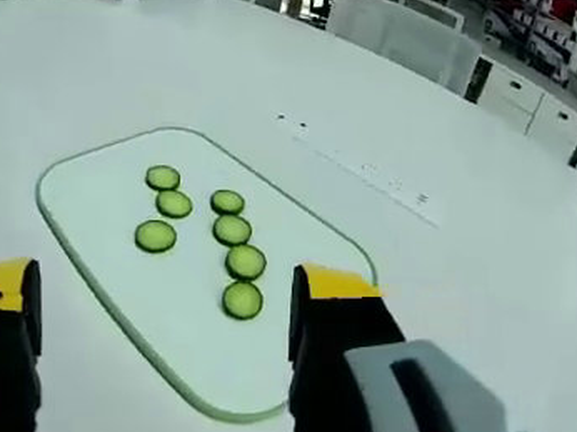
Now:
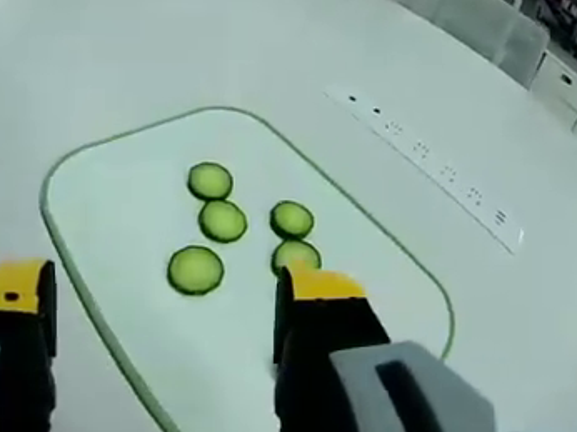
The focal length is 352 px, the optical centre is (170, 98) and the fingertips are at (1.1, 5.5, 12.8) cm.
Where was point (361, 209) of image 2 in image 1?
[285, 196]
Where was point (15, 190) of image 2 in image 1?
[12, 194]
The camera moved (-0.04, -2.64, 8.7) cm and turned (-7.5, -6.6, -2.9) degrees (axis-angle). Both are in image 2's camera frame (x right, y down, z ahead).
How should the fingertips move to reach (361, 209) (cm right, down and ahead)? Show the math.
Same point in image 1: (285, 196)
Lens distortion: too large to triangulate
Estimated depth: about 24.1 cm
Right of the camera: about 15.2 cm
Down from the camera: about 8.9 cm
From the fingertips = (right, down, depth) - fingertips = (15.2, 8.9, 24.1) - (1.1, 5.5, 12.8) = (14.1, 3.4, 11.3) cm
Between the fingers? no
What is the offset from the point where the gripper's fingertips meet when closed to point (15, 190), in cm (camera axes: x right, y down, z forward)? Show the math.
Same point in image 1: (12, 194)
Lens distortion: significant, but it mostly cancels in the depth
Corrected for the turn = (12, 194) rotated by (7.5, 6.6, 2.9) degrees = (59, 136)
Disparity in y = 136 - 190 = -54 px
Pixels from centre = 136 - 98 = 38 px
Depth = (focal length * move down - pixels from centre * move ahead) / disparity = (352 * (-2.64) - 38 * 8.7) / (-54) = (-929.28 - 330.6) / (-54) = -1259.88 / (-54) = 23.3 cm
Right of the camera: about -11.3 cm
Down from the camera: about 6.8 cm
From the fingertips = (right, down, depth) - fingertips = (-11.3, 6.8, 23.3) - (1.1, 5.5, 12.8) = (-12.4, 1.3, 10.5) cm
Between the fingers? no
